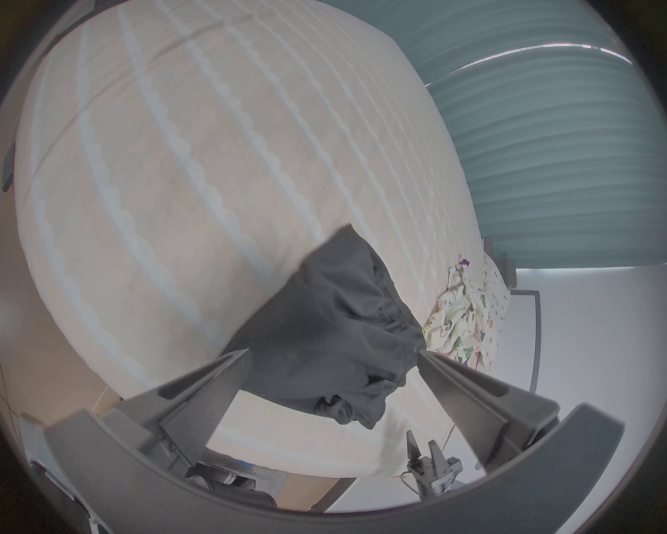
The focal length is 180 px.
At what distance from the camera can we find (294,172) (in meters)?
0.19

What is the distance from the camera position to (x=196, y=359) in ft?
0.41

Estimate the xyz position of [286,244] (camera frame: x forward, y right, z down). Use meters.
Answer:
(0.184, -0.049, -0.024)

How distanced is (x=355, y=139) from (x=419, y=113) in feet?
1.60

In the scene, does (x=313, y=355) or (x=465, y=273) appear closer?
(x=313, y=355)

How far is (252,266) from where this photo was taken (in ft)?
0.53

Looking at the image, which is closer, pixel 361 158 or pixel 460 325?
pixel 361 158

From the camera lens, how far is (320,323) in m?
0.17

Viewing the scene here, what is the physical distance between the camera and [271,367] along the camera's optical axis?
15.4 centimetres

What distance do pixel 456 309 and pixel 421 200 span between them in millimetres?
303

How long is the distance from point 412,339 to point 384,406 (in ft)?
0.42

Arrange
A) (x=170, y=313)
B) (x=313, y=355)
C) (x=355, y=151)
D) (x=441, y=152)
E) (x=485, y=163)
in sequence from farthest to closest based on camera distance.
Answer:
1. (x=485, y=163)
2. (x=441, y=152)
3. (x=355, y=151)
4. (x=313, y=355)
5. (x=170, y=313)

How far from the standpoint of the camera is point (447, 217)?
0.52m

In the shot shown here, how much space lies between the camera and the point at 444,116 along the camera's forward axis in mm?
913

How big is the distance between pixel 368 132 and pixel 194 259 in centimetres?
33.4

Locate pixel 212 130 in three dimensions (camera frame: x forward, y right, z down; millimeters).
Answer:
(131, -120, -135)

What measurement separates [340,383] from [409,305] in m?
0.22

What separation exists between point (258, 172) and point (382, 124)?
1.013 feet

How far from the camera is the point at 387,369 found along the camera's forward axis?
23.7cm

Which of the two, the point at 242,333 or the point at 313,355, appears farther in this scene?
the point at 313,355

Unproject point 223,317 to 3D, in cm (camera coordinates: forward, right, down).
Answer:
(14.3, -9.7, 4.5)

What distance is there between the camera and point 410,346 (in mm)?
290

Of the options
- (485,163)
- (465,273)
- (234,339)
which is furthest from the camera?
(485,163)
